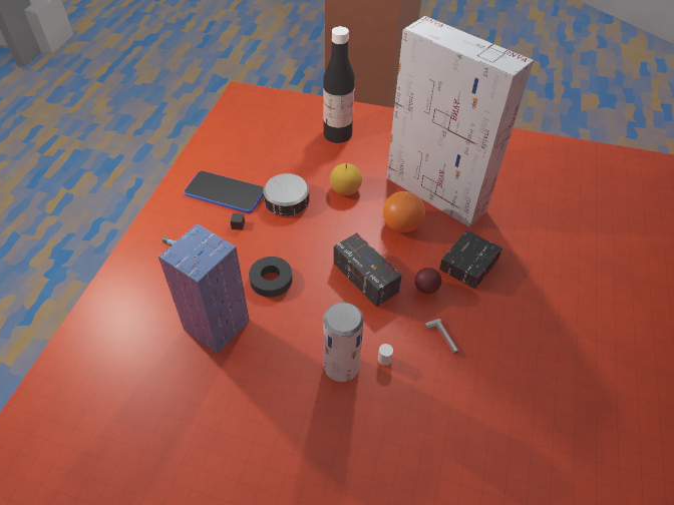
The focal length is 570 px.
Which is further into the scene, the can @ (342, 341) or the box @ (470, 259)? -> The box.
Tell me the distance from the camera to the surface at (491, 79). -> 82.9 cm.
Please report the distance between the lens and the surface at (159, 440). -> 77.4 cm.
Does the gap between the lens and the surface at (476, 183) exceed 200 cm? True or false? -> False.
From the camera, how far is the surface at (272, 206)? -> 103.7 cm.
Between the surface at (75, 405) and the surface at (364, 111), which is at greater depth? -> The surface at (364, 111).
I need to know: is the surface at (131, 412) over 62 cm from the camera? True or false? -> True.
Work out how far the box @ (470, 259) is from the can @ (342, 341). -> 31.4 cm.
